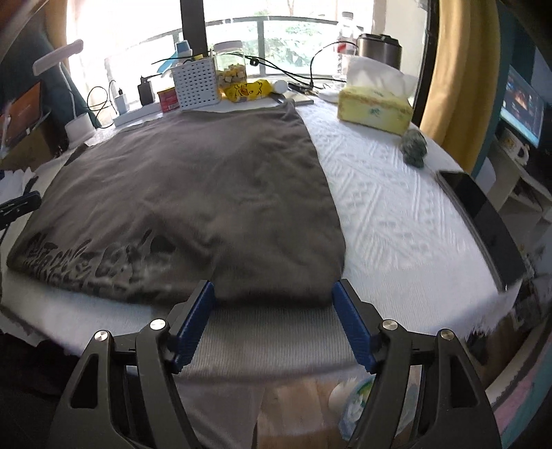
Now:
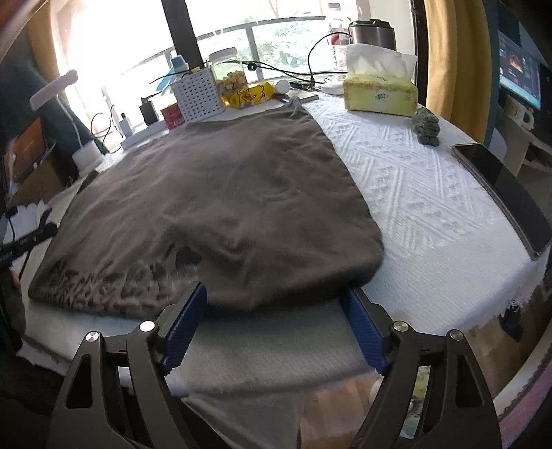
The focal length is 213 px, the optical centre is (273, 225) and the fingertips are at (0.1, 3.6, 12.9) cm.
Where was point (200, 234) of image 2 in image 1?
[177, 225]
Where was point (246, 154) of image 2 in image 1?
[232, 151]
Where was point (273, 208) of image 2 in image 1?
[248, 208]
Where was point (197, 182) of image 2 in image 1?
[180, 172]
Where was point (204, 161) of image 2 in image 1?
[190, 151]
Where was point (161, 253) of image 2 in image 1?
[137, 238]
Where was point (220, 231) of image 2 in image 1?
[195, 224]
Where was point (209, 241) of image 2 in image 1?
[184, 233]
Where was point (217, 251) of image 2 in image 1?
[190, 244]
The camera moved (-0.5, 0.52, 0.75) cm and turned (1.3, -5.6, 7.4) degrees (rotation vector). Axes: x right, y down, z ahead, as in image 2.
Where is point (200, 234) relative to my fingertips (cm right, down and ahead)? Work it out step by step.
Match in image 1: (177, 225)
Lens distortion: small
With the camera's turn undone = (177, 225) rotated by (-1.3, 5.6, -7.4) degrees = (202, 240)
Disparity in y = 240 - 234 = 6 px, too small to triangulate
Estimated depth ≈ 15.9 cm
Right of the camera ≈ -5.6 cm
Down from the camera ≈ 0.7 cm
From the fingertips = (right, down, depth) - fingertips = (-5.6, 0.7, 15.9) - (0.1, 3.6, 12.9) = (-5.7, -2.9, 3.0) cm
Is that point where the fingertips would close? no
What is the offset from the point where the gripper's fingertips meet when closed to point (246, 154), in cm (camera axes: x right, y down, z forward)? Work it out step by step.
Match in image 1: (232, 151)
Lens distortion: small
With the camera's turn undone = (232, 151) rotated by (-1.3, 5.6, -7.4) degrees = (245, 162)
Disparity in y = 162 - 154 = 8 px, too small to triangulate
Estimated depth ≈ 22.6 cm
Right of the camera ≈ -3.0 cm
Down from the camera ≈ -7.8 cm
From the fingertips = (right, down, depth) - fingertips = (-3.0, -7.8, 22.6) - (0.1, 3.6, 12.9) = (-3.1, -11.4, 9.7) cm
Is that point where the fingertips would close? no
